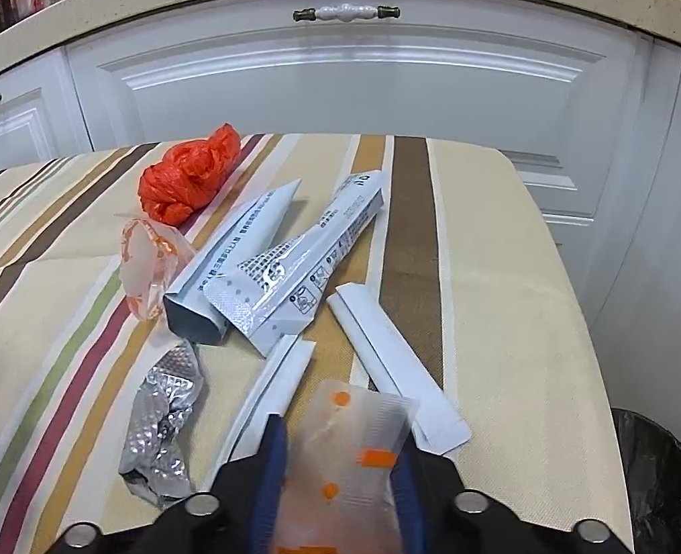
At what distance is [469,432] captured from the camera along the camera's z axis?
13.9cm

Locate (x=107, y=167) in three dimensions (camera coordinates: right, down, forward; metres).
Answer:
(-0.250, -0.125, 0.385)

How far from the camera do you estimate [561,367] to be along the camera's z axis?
16.1 centimetres

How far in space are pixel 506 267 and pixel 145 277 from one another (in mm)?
186

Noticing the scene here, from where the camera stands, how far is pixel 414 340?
178 mm

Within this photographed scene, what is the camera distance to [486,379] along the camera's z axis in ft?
0.522

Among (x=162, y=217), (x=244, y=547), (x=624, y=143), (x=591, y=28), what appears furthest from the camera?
(x=624, y=143)

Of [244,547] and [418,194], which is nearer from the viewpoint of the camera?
[244,547]

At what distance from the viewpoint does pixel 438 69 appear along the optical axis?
1.495 ft

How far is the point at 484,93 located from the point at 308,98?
0.223 metres

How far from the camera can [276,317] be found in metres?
0.174

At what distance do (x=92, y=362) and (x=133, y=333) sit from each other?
0.026m

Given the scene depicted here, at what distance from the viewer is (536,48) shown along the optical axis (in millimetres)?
421

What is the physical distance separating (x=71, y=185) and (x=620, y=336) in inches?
30.53

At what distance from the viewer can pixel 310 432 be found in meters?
0.116

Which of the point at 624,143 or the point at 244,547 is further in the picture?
the point at 624,143

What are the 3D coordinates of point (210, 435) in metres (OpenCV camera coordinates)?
(-0.050, 0.060, 0.144)

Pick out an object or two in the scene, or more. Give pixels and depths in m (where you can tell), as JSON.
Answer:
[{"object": "clear orange-printed wrapper", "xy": [350, 498]}, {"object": "tabletop", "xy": [498, 248], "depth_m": 0.231}, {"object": "crinkled foil scrap", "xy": [166, 418], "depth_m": 0.130}, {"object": "black-lined bin", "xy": [665, 478], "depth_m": 0.330}]
